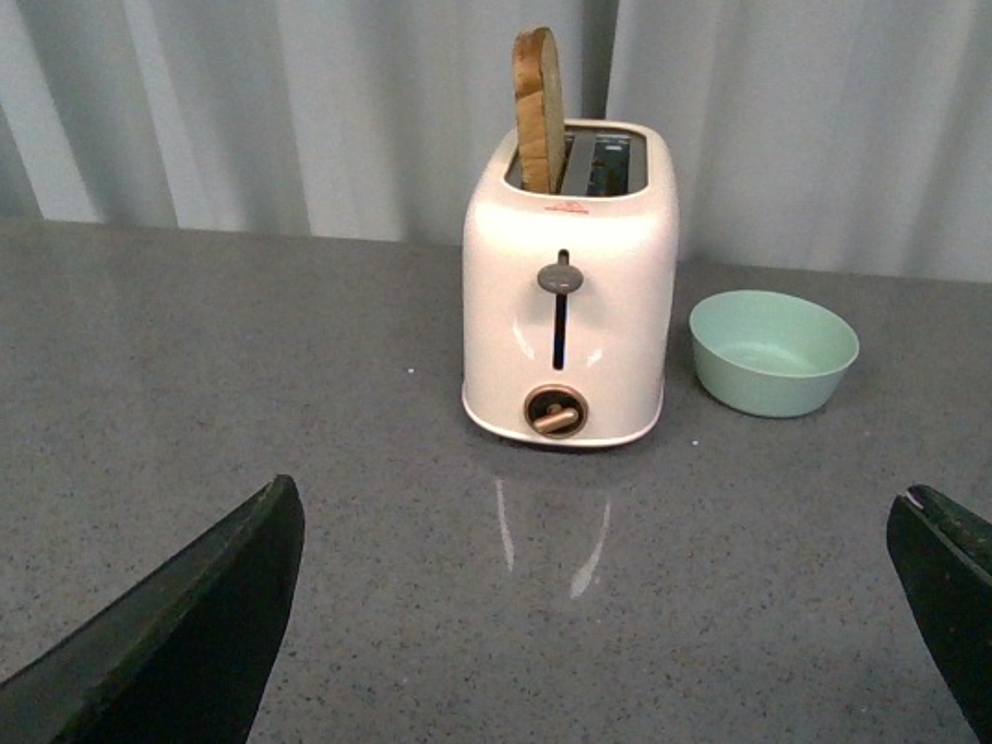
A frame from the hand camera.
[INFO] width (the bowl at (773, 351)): 11.5 cm
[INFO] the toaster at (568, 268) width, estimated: 12.3 cm
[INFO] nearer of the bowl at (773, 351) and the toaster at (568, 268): The toaster
